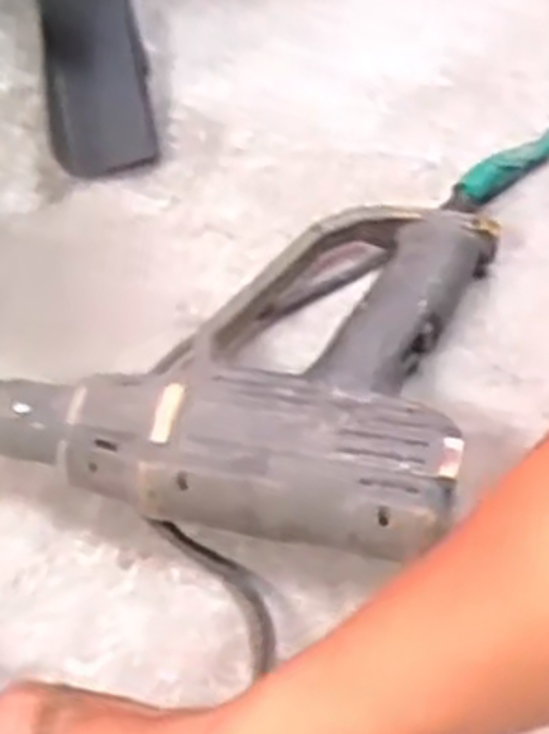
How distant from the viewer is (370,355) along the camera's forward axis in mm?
565

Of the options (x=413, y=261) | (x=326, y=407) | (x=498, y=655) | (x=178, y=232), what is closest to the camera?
(x=498, y=655)

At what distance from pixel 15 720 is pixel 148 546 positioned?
17.5 cm

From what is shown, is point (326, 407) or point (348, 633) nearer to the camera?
point (348, 633)

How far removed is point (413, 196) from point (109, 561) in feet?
0.849

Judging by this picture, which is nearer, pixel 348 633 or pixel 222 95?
pixel 348 633

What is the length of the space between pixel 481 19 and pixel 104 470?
0.371 meters

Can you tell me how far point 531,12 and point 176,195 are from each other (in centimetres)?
25.3

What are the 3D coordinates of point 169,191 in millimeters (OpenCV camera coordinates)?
(-60, -101, 664)

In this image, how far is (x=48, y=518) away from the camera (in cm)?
59.7

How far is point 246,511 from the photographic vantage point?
53.4 centimetres

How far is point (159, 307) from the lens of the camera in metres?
0.638

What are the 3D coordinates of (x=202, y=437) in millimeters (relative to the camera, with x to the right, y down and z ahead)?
(-32, 31, 530)

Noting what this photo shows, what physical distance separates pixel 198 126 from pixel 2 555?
266 millimetres

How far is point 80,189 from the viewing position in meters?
0.665

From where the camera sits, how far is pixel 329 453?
20.44 inches

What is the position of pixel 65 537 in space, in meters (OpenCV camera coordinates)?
(-0.102, 0.084, 0.593)

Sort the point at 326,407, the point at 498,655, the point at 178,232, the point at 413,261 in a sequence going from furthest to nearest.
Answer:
1. the point at 178,232
2. the point at 413,261
3. the point at 326,407
4. the point at 498,655

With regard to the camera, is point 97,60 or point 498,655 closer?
point 498,655

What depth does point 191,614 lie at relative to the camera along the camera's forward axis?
0.570 meters

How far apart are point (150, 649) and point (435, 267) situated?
0.763ft

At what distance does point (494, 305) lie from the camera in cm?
61.8

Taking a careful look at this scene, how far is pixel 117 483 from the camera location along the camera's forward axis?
547 millimetres
